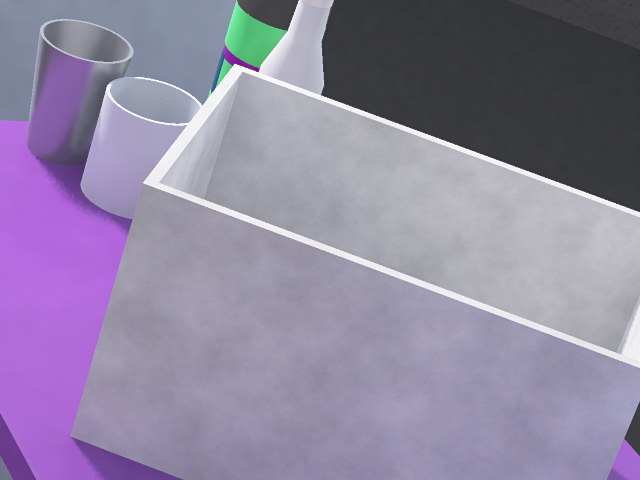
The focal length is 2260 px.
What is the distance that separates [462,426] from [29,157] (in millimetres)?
621

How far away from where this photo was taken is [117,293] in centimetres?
163.9

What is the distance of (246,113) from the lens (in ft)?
6.024

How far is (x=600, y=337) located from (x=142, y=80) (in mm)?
496

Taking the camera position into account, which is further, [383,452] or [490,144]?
[490,144]

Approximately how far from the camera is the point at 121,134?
78.53 inches

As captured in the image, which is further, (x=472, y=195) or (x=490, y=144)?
(x=490, y=144)

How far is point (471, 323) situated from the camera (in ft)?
5.205

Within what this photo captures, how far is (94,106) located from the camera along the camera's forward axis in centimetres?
205.1

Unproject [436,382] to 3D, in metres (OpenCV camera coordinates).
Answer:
(0.083, 0.101, 1.611)

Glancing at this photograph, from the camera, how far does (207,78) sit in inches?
102.81

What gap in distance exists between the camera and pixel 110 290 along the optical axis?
1904mm

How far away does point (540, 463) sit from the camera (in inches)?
63.72

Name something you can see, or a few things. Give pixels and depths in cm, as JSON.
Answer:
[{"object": "cup", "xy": [72, 87], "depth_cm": 203.3}]

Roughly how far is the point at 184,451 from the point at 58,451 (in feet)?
0.305

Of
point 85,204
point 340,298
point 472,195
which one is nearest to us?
point 340,298

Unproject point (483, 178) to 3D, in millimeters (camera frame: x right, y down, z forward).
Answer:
(131, -49, 1814)

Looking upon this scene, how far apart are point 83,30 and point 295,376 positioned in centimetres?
58.0
